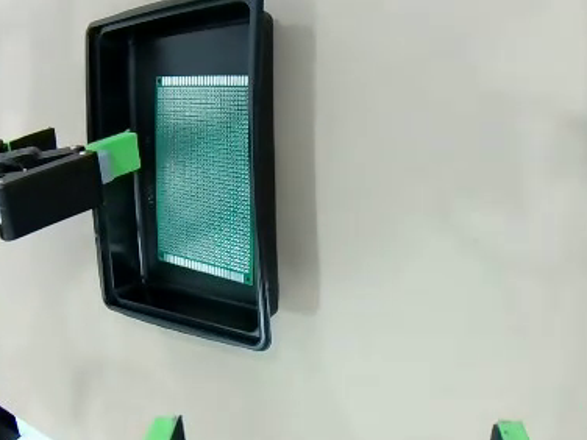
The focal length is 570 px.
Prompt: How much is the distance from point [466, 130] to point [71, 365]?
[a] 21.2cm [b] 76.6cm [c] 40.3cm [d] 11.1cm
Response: c

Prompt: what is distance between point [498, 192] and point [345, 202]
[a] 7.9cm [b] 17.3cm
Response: a

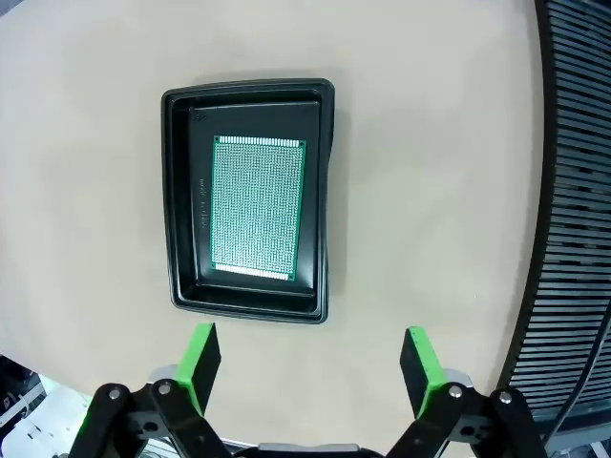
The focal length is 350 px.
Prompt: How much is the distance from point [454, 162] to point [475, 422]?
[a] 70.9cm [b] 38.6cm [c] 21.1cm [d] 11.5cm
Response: c

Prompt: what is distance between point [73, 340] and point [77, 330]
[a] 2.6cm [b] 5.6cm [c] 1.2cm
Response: a

